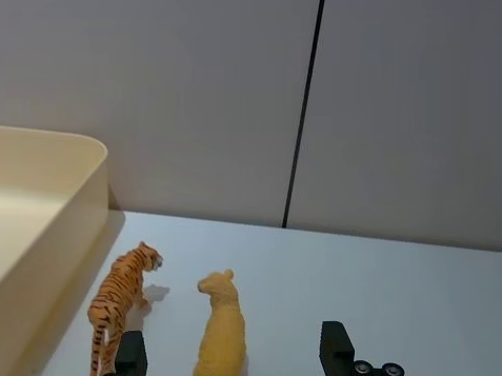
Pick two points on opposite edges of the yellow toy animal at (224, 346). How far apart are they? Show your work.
Physical size ≈ 2.7 cm
Endpoints: (200, 345), (246, 347)
Size in pixels = √((246 - 200)² + (347 - 345)²) = 46 px
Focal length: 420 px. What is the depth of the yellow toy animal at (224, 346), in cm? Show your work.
Distance = focal length × physical size / size in pixels = 420 × 2.7 / 46 = 24.7 cm
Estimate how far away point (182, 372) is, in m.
0.292
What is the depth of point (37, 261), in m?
0.269
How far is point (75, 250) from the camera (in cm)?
33.9
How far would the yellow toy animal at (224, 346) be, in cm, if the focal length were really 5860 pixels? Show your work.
Distance = focal length × physical size / size in pixels = 5860 × 2.7 / 46 = 344.0 cm
